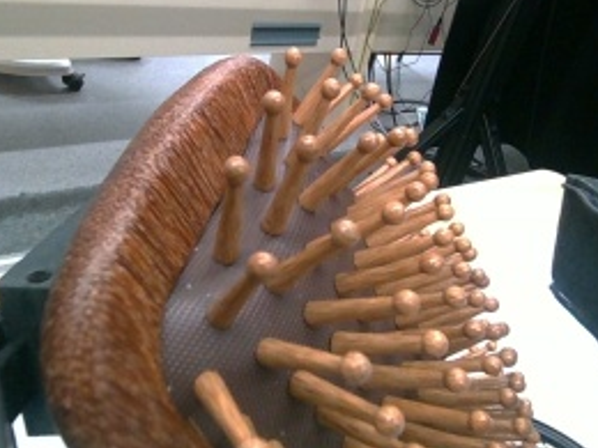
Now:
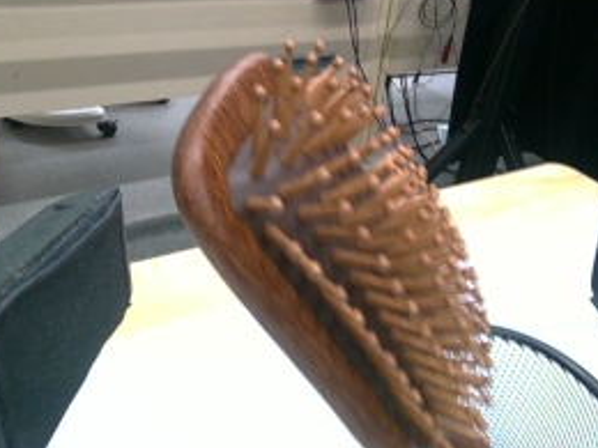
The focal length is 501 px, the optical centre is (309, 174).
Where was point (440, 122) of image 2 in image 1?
[420, 105]
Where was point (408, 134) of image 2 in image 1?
[387, 114]
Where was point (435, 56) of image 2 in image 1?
[423, 36]
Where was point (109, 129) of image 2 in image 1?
[75, 83]
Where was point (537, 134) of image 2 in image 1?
[517, 124]
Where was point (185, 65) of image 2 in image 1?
[159, 22]
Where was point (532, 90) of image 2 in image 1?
[518, 82]
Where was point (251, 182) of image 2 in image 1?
moved
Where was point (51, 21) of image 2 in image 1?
out of view
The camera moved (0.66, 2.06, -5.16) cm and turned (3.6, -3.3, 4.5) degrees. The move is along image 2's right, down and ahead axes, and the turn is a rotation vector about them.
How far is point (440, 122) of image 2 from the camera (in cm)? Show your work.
Match in image 1: (420, 105)
Lens distortion: small
Corrected for the turn = (420, 105) rotated by (-3.6, 3.3, -4.5) degrees = (445, 126)
Parallax in x = 445 - 440 = 5 px, too small to triangulate
Depth by eye ≈ 197.9 cm
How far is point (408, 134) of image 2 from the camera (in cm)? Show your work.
Match in image 1: (387, 114)
Lens distortion: small
Corrected for the turn = (387, 114) rotated by (-3.6, 3.3, -4.5) degrees = (413, 138)
Parallax in x = 413 - 408 = 5 px, too small to triangulate
Depth by eye ≈ 190.4 cm
